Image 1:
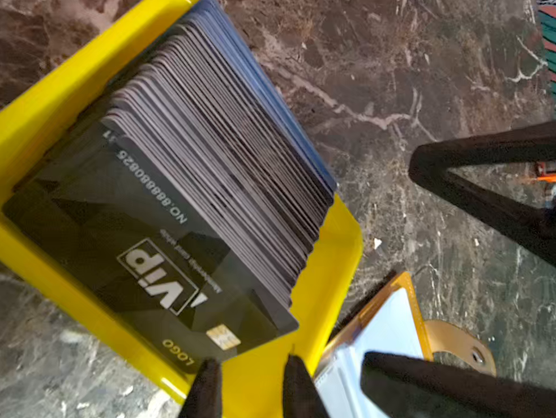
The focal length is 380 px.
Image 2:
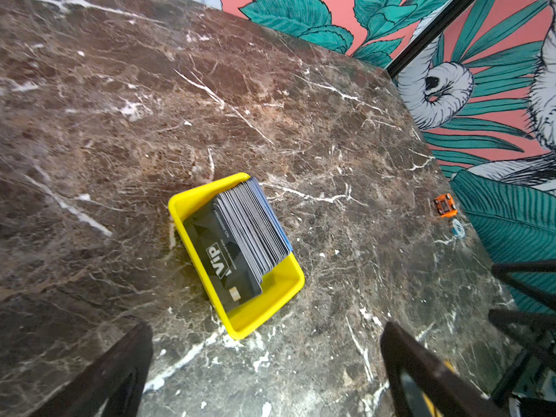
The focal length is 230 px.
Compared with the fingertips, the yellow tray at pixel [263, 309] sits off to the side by 1 mm right.
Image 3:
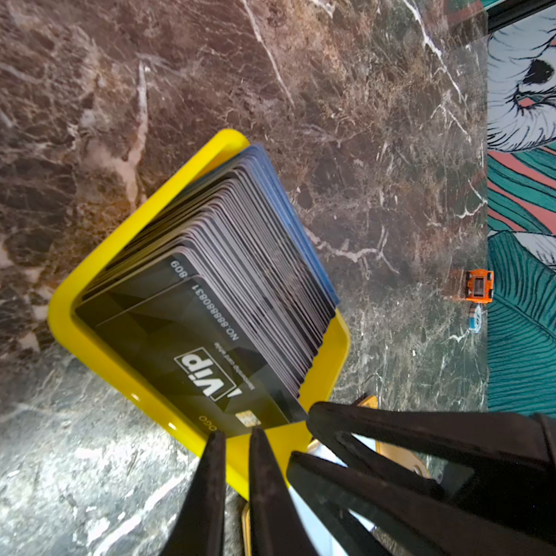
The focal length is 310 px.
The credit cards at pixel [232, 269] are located 54 mm from the end effector's fingertips.
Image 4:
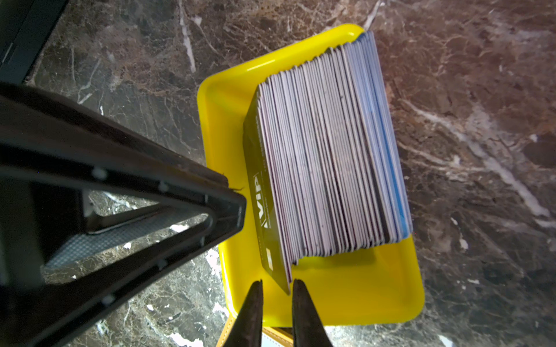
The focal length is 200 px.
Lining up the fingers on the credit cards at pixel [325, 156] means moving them 24 mm right and 56 mm up.
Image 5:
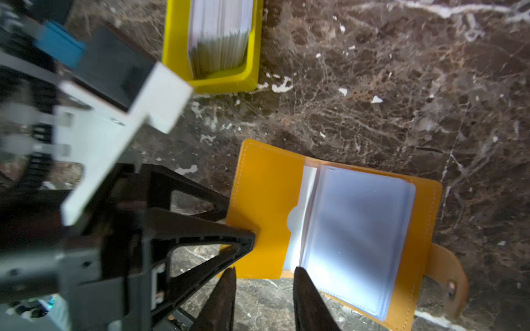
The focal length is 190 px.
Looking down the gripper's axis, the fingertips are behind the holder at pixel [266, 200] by 62 mm.
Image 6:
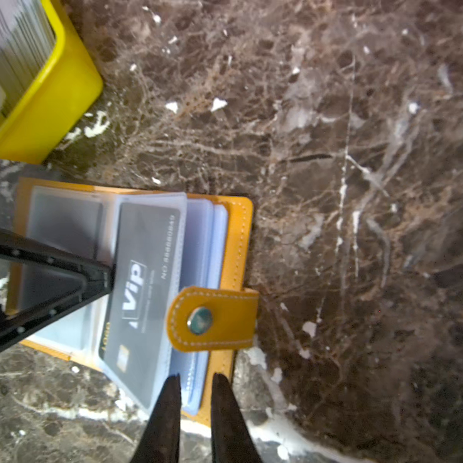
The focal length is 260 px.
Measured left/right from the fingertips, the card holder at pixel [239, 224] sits 23 mm right.
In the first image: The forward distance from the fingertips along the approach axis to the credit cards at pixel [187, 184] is 39 mm.
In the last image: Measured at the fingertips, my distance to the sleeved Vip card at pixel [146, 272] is 57 mm.
